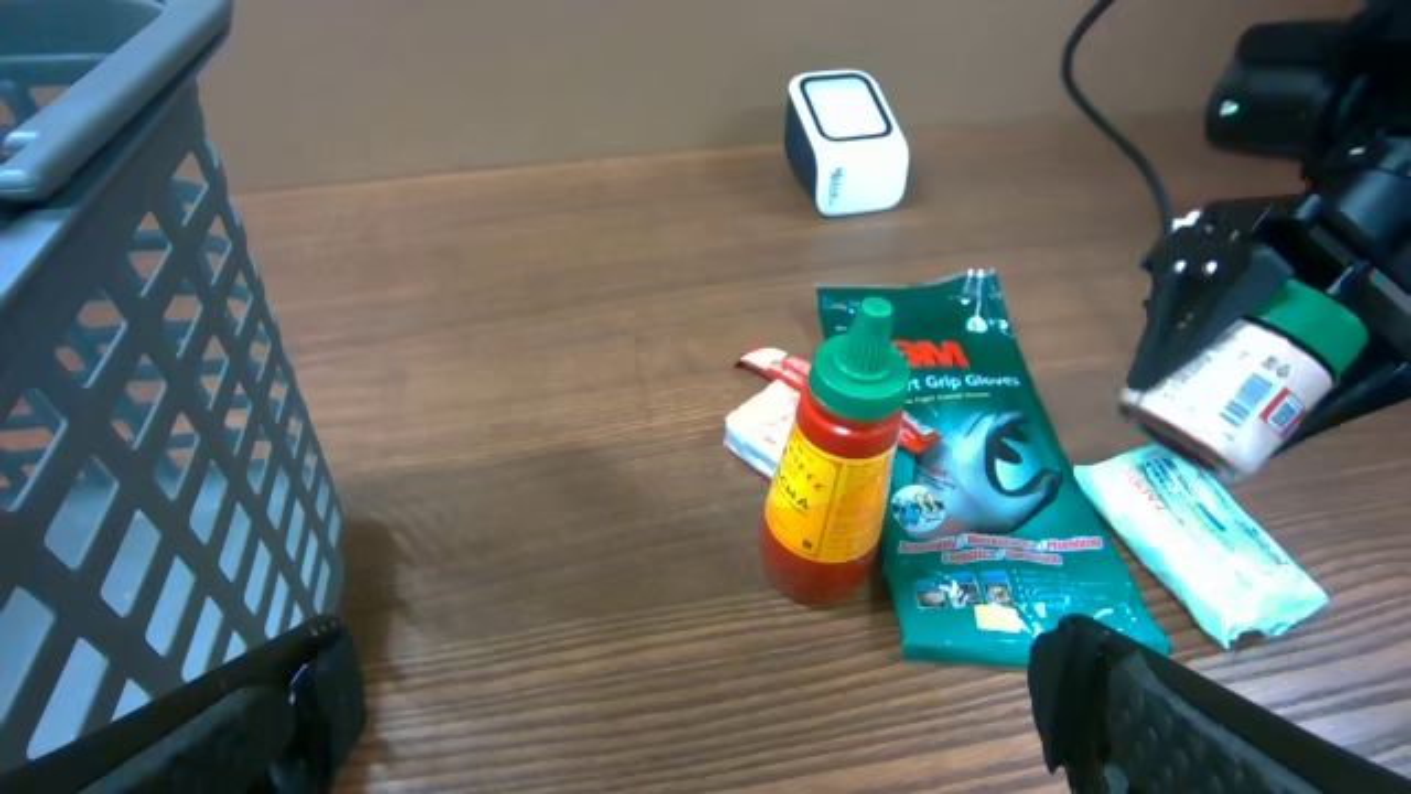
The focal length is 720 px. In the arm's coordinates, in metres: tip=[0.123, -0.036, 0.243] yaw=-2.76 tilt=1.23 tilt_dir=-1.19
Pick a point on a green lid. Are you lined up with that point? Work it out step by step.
Green lid: at (860, 376)
Spot straight below the gripper: below the image
Error right in the image: about 0.063 m
Error up in the image: about 0.165 m
Image right, in the arm's axes = (cos(yaw), sin(yaw)) = (cos(-2.76), sin(-2.76)) = (-0.928, -0.372)
Image up, in the arm's axes = (-sin(yaw), cos(yaw)) = (0.372, -0.928)
Move = error right * image right + error up * image up = 0.063 * (-0.928, -0.372) + 0.165 * (0.372, -0.928) = (0.003, -0.177) m
Target = tip + move = (0.123, -0.036) + (0.003, -0.177) = (0.126, -0.213) m
Distance to move = sqrt(0.003^2 + (-0.177)^2) = 0.177 m
Lined up (within 0.02 m)? 0.177 >= 0.02, so no
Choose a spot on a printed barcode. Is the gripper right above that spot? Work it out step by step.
Printed barcode: at (1257, 387)
Spot straight below the gripper: below the image
Error right in the image: about 0.249 m
Error up in the image: about 0.187 m
Image right, in the arm's axes = (cos(yaw), sin(yaw)) = (cos(-2.76), sin(-2.76)) = (-0.928, -0.372)
Image up, in the arm's axes = (-sin(yaw), cos(yaw)) = (0.372, -0.928)
Move = error right * image right + error up * image up = 0.249 * (-0.928, -0.372) + 0.187 * (0.372, -0.928) = (-0.162, -0.266) m
Target = tip + move = (0.123, -0.036) + (-0.162, -0.266) = (-0.039, -0.302) m
Distance to move = sqrt((-0.162)^2 + (-0.266)^2) = 0.311 m
Lined up (within 0.02 m)? 0.311 >= 0.02, so no
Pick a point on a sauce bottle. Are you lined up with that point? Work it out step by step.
Sauce bottle: at (825, 506)
Spot straight below the gripper: below the image
Error right in the image: about 0.058 m
Error up in the image: about 0.151 m
Image right, in the arm's axes = (cos(yaw), sin(yaw)) = (cos(-2.76), sin(-2.76)) = (-0.928, -0.372)
Image up, in the arm's axes = (-sin(yaw), cos(yaw)) = (0.372, -0.928)
Move = error right * image right + error up * image up = 0.058 * (-0.928, -0.372) + 0.151 * (0.372, -0.928) = (0.002, -0.162) m
Target = tip + move = (0.123, -0.036) + (0.002, -0.162) = (0.125, -0.198) m
Distance to move = sqrt(0.002^2 + (-0.162)^2) = 0.162 m
Lined up (within 0.02 m)? 0.162 >= 0.02, so no
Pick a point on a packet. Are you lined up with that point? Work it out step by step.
Packet: at (1213, 554)
Spot straight below the gripper: below the image
Error right in the image: about 0.273 m
Error up in the image: about 0.164 m
Image right, in the arm's axes = (cos(yaw), sin(yaw)) = (cos(-2.76), sin(-2.76)) = (-0.928, -0.372)
Image up, in the arm's axes = (-sin(yaw), cos(yaw)) = (0.372, -0.928)
Move = error right * image right + error up * image up = 0.273 * (-0.928, -0.372) + 0.164 * (0.372, -0.928) = (-0.192, -0.254) m
Target = tip + move = (0.123, -0.036) + (-0.192, -0.254) = (-0.069, -0.290) m
Distance to move = sqrt((-0.192)^2 + (-0.254)^2) = 0.318 m
Lined up (within 0.02 m)? 0.318 >= 0.02, so no
